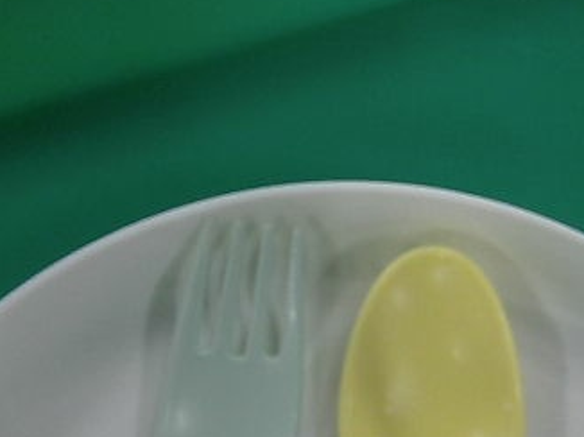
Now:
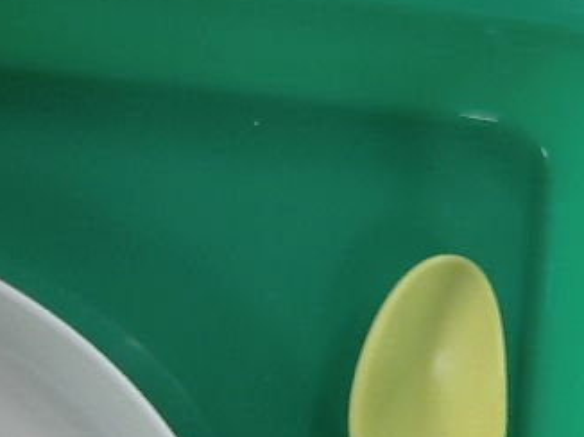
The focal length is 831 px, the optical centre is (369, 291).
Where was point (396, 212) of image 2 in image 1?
out of view
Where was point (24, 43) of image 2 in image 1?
out of view
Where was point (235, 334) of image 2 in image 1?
out of view
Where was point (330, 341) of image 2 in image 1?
out of view
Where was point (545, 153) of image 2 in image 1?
out of view
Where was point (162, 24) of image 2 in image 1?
out of view
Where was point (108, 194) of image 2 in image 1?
[437, 102]
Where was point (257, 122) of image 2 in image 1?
out of view
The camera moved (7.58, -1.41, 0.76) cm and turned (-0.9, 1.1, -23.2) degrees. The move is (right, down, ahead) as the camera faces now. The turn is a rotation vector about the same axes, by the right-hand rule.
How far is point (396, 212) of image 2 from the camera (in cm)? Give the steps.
Match in image 1: out of view, so can't triangulate
Depth by eye ~ 16.7 cm
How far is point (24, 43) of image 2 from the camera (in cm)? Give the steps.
Match in image 1: out of view, so can't triangulate
Depth by eye ~ 15.3 cm
